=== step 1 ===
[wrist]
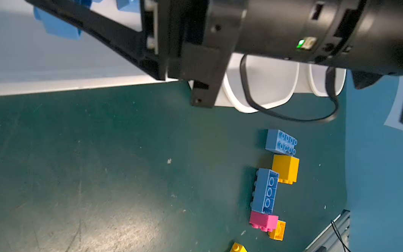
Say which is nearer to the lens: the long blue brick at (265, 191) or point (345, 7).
point (345, 7)
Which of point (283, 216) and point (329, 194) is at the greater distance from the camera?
point (329, 194)
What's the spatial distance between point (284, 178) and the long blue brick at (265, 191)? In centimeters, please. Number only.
6
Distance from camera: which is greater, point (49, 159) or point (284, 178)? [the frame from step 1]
point (284, 178)
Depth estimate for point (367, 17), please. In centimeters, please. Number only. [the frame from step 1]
11
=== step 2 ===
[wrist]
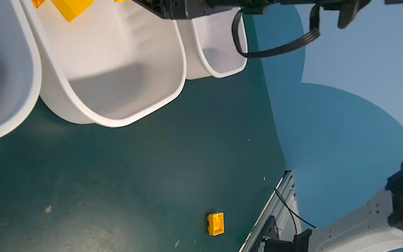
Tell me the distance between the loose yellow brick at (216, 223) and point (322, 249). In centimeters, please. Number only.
18
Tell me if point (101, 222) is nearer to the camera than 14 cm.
No.
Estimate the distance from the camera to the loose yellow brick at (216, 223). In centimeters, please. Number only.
42
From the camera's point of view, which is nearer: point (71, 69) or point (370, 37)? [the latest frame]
point (71, 69)
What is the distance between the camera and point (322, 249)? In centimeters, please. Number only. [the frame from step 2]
43
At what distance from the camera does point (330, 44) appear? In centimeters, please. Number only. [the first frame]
12
